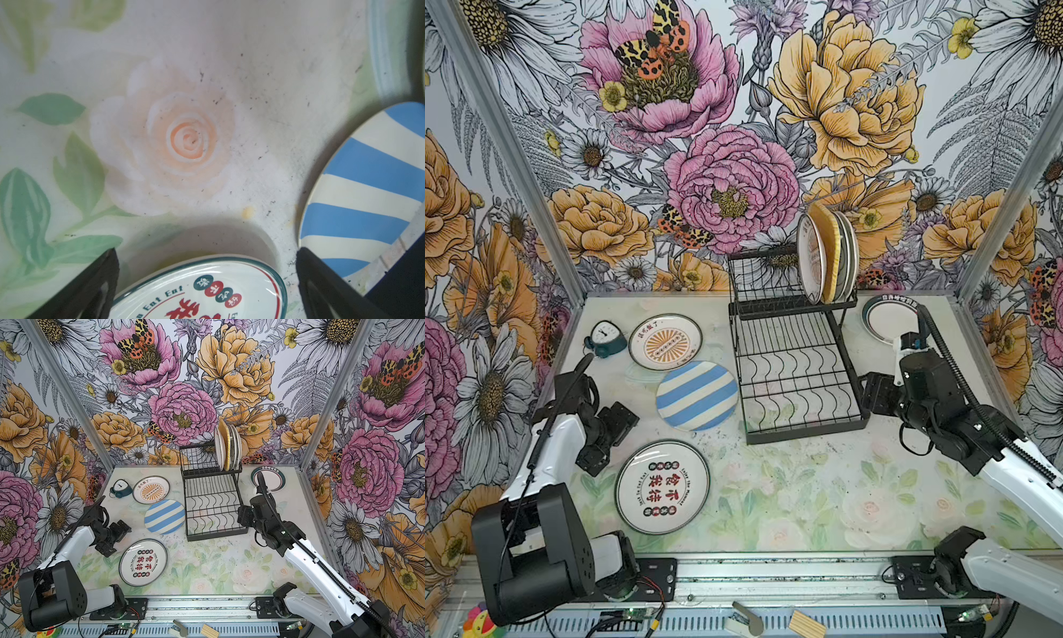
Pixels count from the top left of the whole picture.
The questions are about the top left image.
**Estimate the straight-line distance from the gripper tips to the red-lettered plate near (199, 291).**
93 millimetres.

